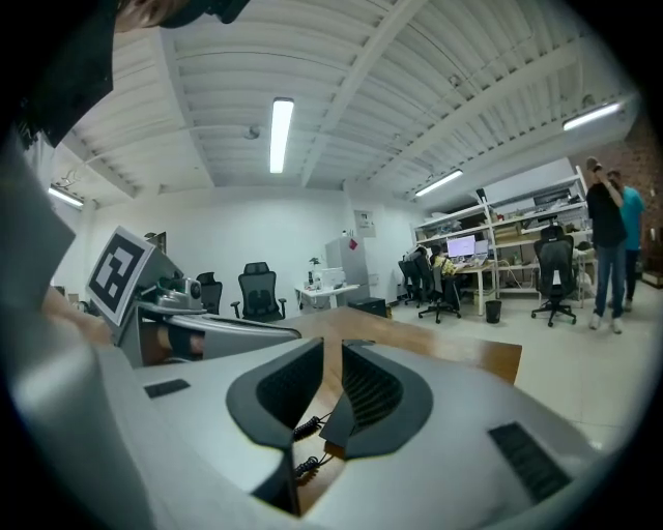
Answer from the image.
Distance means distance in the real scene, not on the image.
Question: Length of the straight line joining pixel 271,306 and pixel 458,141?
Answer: 406 cm

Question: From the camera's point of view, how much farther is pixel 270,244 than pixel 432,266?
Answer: 45 cm

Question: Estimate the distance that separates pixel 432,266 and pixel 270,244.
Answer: 267 cm

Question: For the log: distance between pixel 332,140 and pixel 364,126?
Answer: 51 cm

